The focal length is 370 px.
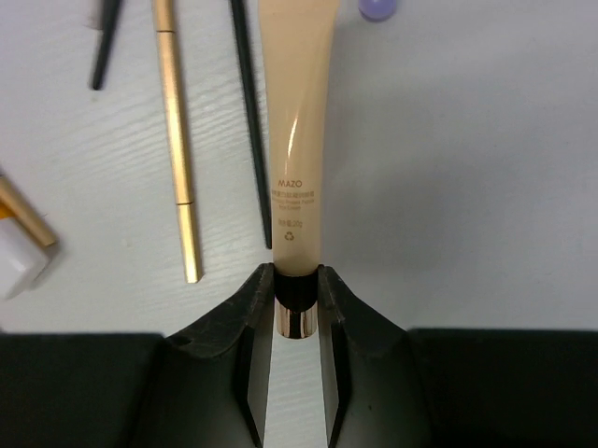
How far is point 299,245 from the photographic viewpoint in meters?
0.135

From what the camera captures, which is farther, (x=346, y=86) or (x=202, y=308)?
(x=202, y=308)

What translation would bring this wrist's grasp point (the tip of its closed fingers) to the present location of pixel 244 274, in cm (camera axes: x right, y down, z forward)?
(-2.5, 0.5, 3.2)

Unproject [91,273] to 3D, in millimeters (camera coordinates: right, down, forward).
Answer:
(-104, 26, 185)

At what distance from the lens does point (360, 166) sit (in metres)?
0.165

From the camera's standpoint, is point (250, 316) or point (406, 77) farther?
point (406, 77)

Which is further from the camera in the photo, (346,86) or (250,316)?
(346,86)

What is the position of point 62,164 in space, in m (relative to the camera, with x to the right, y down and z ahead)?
(-0.110, -0.027, 0.171)

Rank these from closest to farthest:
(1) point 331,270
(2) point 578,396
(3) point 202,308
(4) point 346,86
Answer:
(2) point 578,396
(1) point 331,270
(4) point 346,86
(3) point 202,308

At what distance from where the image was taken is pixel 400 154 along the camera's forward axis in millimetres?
162

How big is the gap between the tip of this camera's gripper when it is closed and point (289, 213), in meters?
0.030

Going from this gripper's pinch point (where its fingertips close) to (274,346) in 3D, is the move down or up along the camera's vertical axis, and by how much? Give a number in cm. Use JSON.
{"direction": "down", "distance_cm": 4.4}

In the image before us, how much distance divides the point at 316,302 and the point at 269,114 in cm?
7.4

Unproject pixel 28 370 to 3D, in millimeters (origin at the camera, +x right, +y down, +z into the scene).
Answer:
(-24, 13, 32)

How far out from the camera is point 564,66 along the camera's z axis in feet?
0.492

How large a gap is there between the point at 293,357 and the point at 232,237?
0.072m

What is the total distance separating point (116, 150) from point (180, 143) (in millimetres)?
32

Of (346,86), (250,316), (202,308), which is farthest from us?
(202,308)

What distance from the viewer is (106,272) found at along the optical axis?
0.185 meters

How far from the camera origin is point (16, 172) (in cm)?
17.3

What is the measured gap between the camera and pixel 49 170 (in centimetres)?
17.2

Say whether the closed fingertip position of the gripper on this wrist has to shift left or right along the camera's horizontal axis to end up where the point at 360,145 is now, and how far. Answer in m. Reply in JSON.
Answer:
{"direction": "right", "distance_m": 0.028}

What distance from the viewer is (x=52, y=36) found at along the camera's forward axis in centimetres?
15.6

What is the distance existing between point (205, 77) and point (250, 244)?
7.8 cm

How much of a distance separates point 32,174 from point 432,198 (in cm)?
18.8

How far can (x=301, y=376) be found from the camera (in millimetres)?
195

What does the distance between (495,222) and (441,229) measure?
0.97 inches
